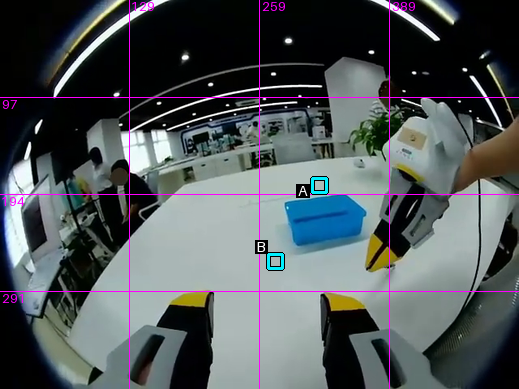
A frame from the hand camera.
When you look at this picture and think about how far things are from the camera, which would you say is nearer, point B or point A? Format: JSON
{"result": "point B"}
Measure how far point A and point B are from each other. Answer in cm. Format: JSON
{"result_cm": 43}
